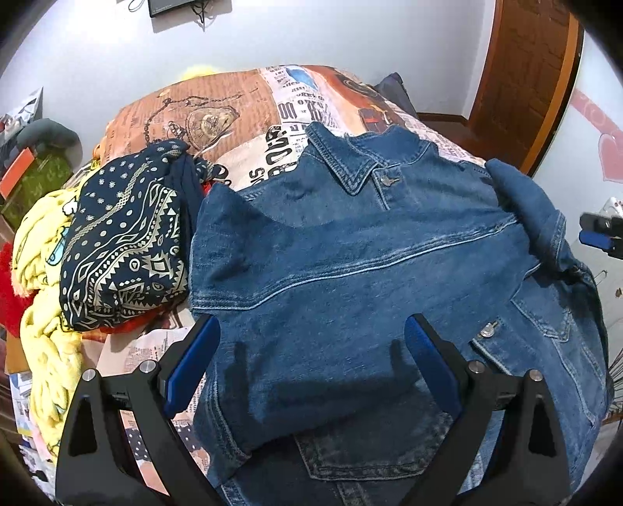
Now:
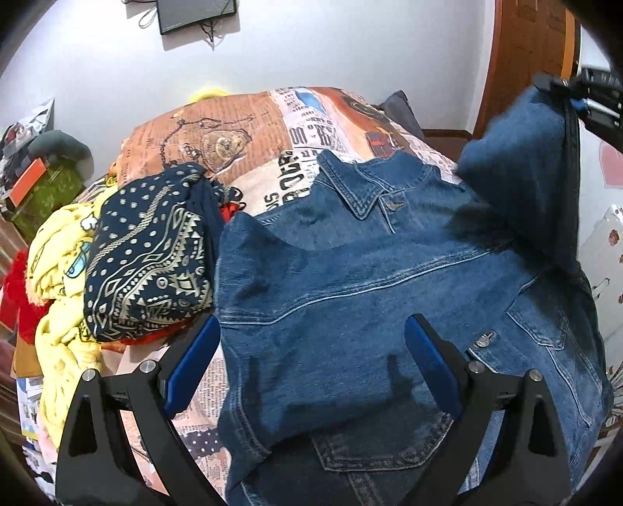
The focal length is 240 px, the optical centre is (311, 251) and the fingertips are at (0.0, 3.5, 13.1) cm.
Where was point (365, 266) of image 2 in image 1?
[358, 243]
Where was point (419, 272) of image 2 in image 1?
[417, 252]
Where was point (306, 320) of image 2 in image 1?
[290, 304]
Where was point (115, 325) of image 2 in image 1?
[90, 312]
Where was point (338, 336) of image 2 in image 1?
[326, 322]
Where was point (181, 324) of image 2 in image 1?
[158, 310]
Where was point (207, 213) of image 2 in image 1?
[186, 190]
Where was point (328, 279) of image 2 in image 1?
[317, 258]
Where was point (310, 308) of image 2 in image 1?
[294, 291]
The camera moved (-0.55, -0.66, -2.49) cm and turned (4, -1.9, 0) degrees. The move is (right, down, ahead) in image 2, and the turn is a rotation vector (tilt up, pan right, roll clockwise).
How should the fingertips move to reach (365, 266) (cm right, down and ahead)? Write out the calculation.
Same point in image 1: (358, 243)
Lens distortion: small
With the camera's turn undone = (358, 243) rotated by (-4, 1.9, 0) degrees = (366, 260)
Shift in y = 260 − 266 = -6 px, too small to triangulate
Depth by eye ≈ 24.2 cm
Right of the camera ≈ 5.6 cm
Down from the camera ≈ 1.5 cm
Offset = (right, down, depth) − fingertips = (5.6, 1.5, 24.2) − (0.0, 3.5, 13.1) = (5.6, -2.0, 11.1) cm
Would the fingertips close on that exact spot? no
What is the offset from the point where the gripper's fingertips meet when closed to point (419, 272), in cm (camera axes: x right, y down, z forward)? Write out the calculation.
Same point in image 1: (417, 252)
Lens distortion: small
With the camera's turn undone = (417, 252) rotated by (-4, 1.9, 0) degrees = (427, 269)
Shift in x = 427 − 419 = 8 px, too small to triangulate
Depth by eye ≈ 22.9 cm
Right of the camera ≈ 11.1 cm
Down from the camera ≈ 2.2 cm
Offset = (right, down, depth) − fingertips = (11.1, 2.2, 22.9) − (0.0, 3.5, 13.1) = (11.1, -1.3, 9.8) cm
Would the fingertips close on that exact spot? no
